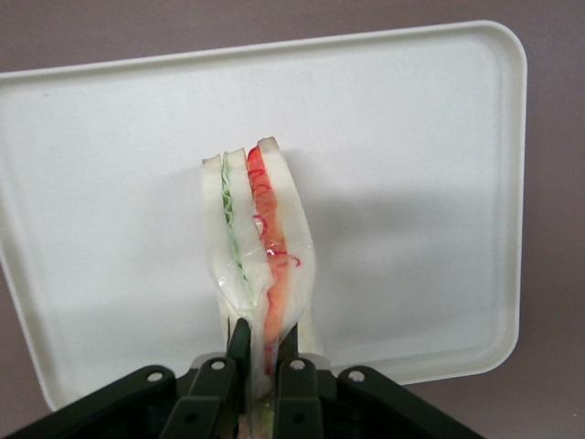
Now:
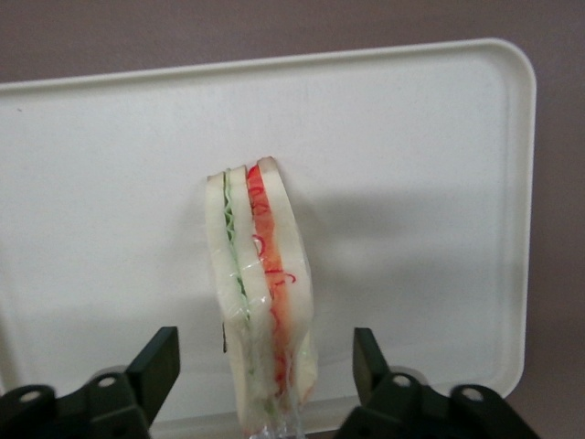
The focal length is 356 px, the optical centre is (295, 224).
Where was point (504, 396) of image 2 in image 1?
[499, 363]
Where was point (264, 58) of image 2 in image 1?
[270, 43]
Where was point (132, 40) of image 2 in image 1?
[148, 28]
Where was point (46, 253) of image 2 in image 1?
[70, 228]
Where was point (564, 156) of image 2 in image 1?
[555, 133]
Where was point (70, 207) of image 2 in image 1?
[93, 184]
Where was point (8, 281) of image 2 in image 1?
[37, 254]
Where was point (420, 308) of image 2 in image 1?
[420, 279]
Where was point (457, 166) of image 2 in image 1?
[453, 143]
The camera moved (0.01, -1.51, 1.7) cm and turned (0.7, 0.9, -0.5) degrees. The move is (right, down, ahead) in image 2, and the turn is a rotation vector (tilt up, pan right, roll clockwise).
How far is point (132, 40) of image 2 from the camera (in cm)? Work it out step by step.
In image 1: (148, 28)
Lens distortion: small
Without the rotation = (148, 28) rotated by (-0.7, -0.9, 0.5) degrees = (144, 31)
Shift in x = 144 - 132 = 12 px
Pixels from centre = 144 - 295 = -151 px
Depth = (focal length * move right - pixels from centre * move ahead) / shift = (356 * 0.01 - (-151) * 1.7) / 12 = (3.56 - (-256.7)) / 12 = 260.26 / 12 = 21.7 cm
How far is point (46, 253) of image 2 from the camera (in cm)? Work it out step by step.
In image 1: (70, 228)
Lens distortion: small
Without the rotation = (70, 228) rotated by (-0.7, -0.9, 0.5) degrees = (62, 230)
Shift in y = 230 - 253 = -23 px
Pixels from centre = 230 - 224 = 6 px
Depth = (focal length * move down - pixels from centre * move ahead) / shift = (356 * (-1.51) - 6 * 1.7) / (-23) = (-537.56 - 10.2) / (-23) = -547.76 / (-23) = 23.8 cm
